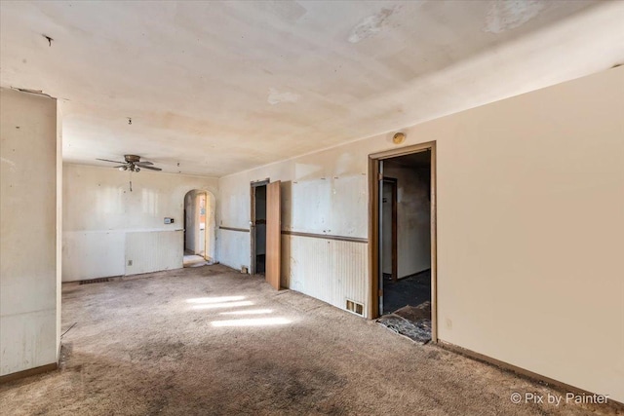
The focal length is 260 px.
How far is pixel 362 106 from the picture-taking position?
2424mm

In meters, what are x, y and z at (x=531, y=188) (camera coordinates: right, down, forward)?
(1.78, -0.16, 2.14)

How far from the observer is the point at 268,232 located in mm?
5094

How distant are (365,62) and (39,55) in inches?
79.5

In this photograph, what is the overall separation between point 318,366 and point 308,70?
2392 mm

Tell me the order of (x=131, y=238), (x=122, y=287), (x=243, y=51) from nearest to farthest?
(x=243, y=51) < (x=122, y=287) < (x=131, y=238)

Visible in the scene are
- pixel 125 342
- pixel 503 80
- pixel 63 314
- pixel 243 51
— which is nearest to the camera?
pixel 243 51

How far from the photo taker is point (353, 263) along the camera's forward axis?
3586mm

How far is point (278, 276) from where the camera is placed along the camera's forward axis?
4.67 meters

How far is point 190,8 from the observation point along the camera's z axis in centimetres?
123

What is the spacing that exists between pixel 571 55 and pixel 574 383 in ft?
7.50

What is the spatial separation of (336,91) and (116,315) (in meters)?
3.87

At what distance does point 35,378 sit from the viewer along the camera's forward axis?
2.14 meters

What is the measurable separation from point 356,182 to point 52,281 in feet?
10.7

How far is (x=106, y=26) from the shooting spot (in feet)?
4.43

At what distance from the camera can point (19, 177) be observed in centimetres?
217

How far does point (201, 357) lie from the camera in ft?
8.14

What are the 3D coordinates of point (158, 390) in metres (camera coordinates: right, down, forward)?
(-1.17, 1.38, 2.01)

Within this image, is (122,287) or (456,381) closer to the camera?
(456,381)

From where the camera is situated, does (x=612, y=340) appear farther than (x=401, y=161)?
No

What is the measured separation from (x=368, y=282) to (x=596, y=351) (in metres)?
1.99

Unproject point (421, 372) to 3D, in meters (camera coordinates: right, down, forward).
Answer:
(0.93, 1.39, 2.24)

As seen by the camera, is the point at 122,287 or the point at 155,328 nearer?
the point at 155,328
